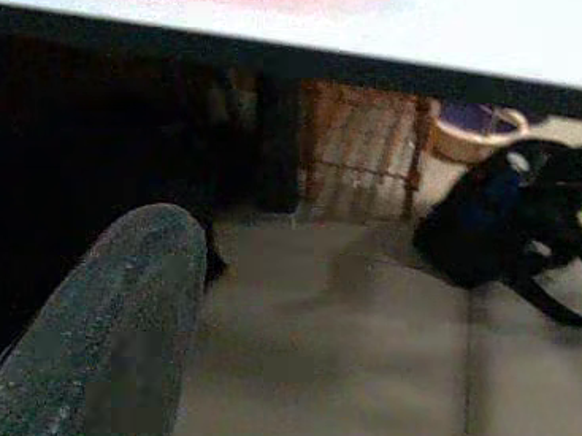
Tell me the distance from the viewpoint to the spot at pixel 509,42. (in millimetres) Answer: I'd estimate 296 mm.
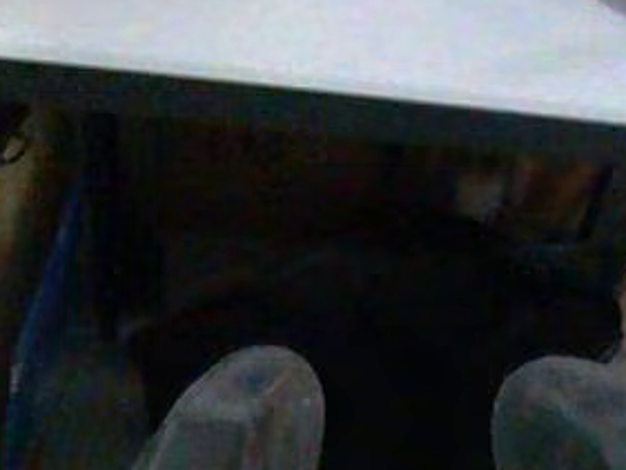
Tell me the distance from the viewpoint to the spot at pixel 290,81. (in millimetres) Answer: I'd estimate 328 mm.
